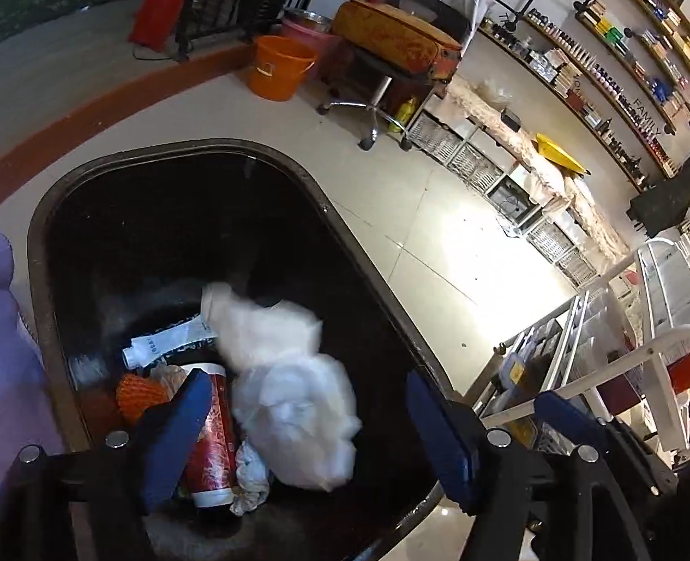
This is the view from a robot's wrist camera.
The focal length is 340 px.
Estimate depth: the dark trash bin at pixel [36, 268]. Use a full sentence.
The dark trash bin at pixel [36, 268] sits 0.120 m from the camera.
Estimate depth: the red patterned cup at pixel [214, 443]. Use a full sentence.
The red patterned cup at pixel [214, 443] sits 0.307 m from the camera.
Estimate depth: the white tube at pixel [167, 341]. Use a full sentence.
The white tube at pixel [167, 341] sits 0.372 m from the camera.
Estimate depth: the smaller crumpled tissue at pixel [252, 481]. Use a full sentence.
The smaller crumpled tissue at pixel [252, 481] sits 0.286 m from the camera.
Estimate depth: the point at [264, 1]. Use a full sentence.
The point at [264, 1] sits 1.299 m from the camera.
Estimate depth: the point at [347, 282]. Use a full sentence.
The point at [347, 282] sits 0.242 m from the camera.
